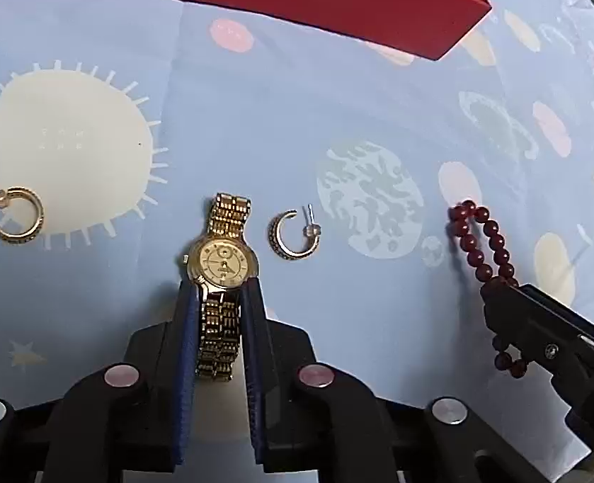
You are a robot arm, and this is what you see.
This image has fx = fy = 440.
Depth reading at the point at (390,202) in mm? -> about 177 millimetres
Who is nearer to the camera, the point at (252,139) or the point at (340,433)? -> the point at (340,433)
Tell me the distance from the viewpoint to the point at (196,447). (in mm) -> about 119 millimetres
